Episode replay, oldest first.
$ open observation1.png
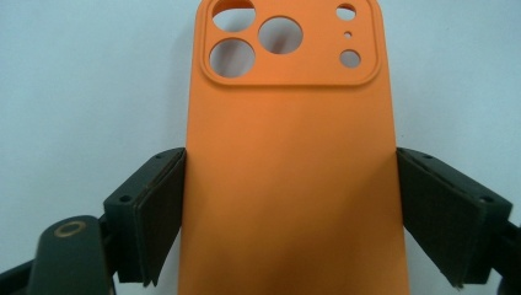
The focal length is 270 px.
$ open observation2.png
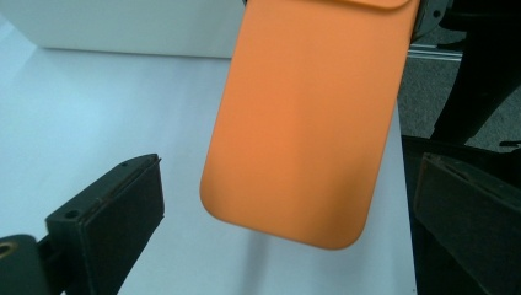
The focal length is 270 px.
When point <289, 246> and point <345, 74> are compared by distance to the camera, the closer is point <345, 74>.
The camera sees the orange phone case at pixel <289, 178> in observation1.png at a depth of 8 cm.
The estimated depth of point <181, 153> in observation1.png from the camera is 9 cm.
